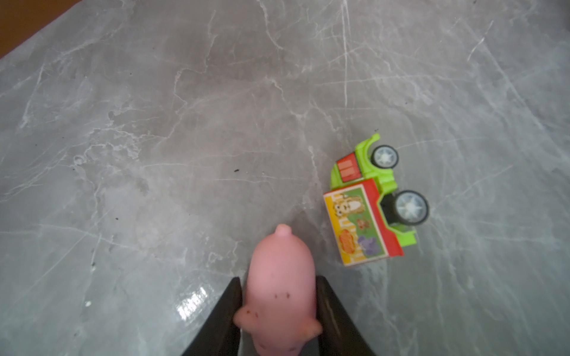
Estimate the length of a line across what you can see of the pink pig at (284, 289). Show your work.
Actual size ≈ 3.0 cm
Edges: (245, 295), (315, 286)
Apparent size = √((315 − 245)² + (295 − 286)²) = 71 px
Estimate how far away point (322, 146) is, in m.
0.123
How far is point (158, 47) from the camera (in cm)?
16.7
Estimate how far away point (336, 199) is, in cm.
8.7
